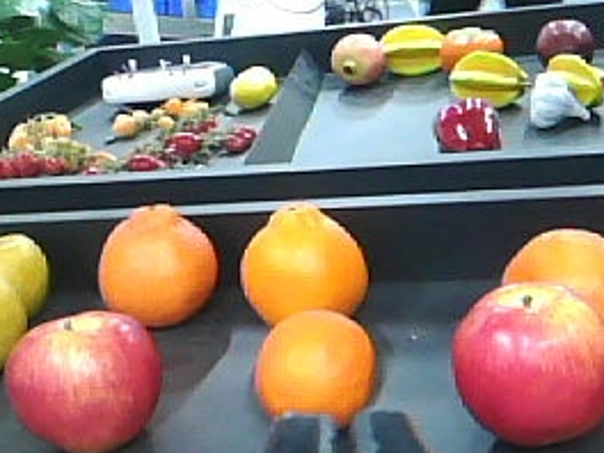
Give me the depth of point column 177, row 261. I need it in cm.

I'd estimate 89 centimeters.

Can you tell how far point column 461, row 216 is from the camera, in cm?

Maybe 90 centimeters.

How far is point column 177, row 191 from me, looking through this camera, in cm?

I'd estimate 107 centimeters.

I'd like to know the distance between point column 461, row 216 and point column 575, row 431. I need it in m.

They're about 0.29 meters apart.

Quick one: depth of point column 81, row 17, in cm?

Depth: 265 centimeters.

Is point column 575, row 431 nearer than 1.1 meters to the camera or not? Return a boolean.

True

